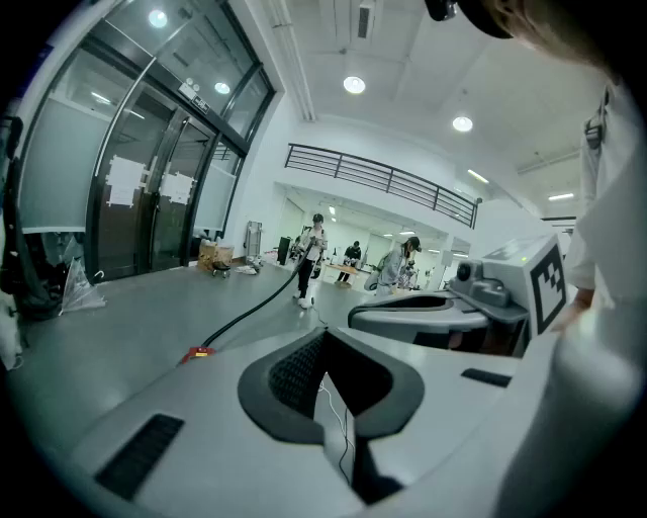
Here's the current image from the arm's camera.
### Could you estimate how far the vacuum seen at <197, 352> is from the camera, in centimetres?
63.0 centimetres.

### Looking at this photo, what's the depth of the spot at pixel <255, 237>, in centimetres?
396.4 centimetres.

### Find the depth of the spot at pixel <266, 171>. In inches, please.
144.8 inches.

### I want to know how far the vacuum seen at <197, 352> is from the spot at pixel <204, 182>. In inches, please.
115.9 inches.

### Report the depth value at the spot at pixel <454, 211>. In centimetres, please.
398.5 centimetres.

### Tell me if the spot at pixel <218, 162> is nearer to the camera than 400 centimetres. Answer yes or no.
Yes.

